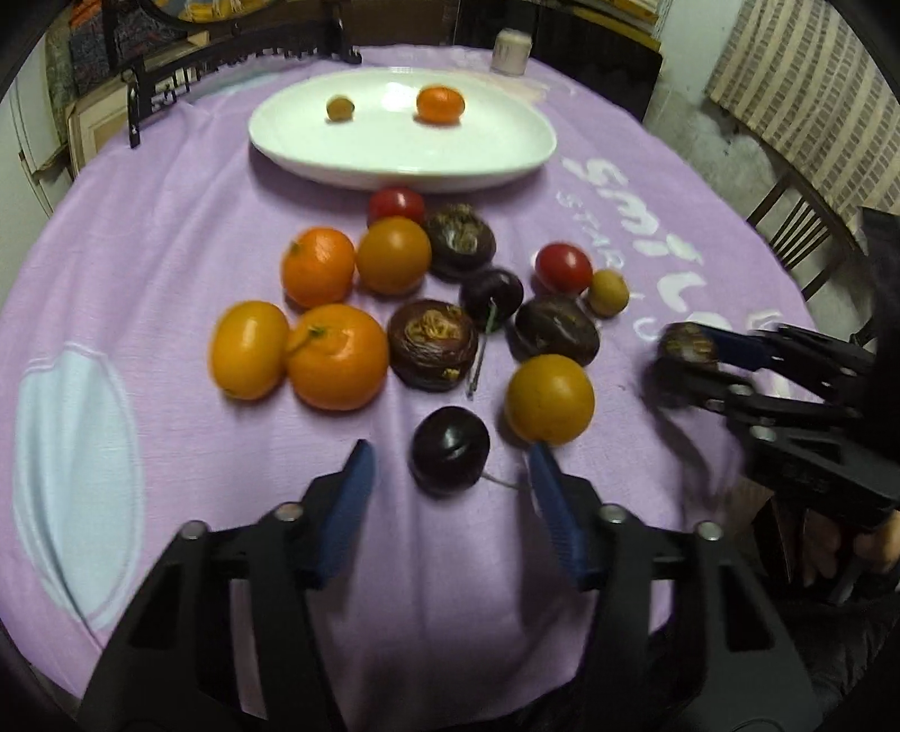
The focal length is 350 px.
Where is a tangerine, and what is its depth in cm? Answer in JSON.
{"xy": [440, 103], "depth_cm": 24.6}
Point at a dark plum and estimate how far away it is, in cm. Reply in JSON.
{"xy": [449, 451], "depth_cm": 11.0}
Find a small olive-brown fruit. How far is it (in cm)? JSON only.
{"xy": [339, 108], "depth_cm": 23.6}
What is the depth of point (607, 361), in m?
0.169
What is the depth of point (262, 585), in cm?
4.9
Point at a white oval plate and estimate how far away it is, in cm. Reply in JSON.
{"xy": [359, 152], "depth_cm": 22.4}
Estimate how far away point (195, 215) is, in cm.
16.7
